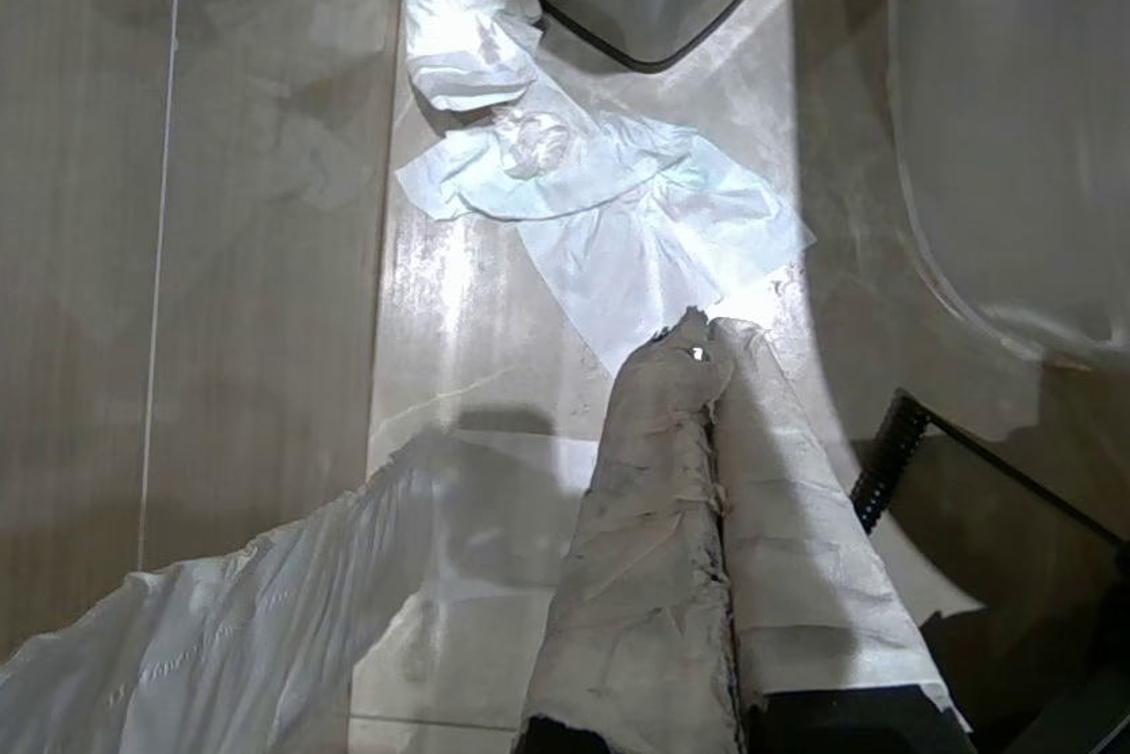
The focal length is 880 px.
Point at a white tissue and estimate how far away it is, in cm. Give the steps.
Pixel: (471, 4)
Endpoints: (403, 8), (540, 8)
Apparent size = 540 − 403 = 137 px
Physical size ≈ 8.7 cm
Depth = focal length × physical size ÷ apparent size = 880 × 8.7 ÷ 137 = 55.9 cm
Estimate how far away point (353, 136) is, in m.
0.514
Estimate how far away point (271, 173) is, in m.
0.408
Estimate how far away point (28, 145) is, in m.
0.245
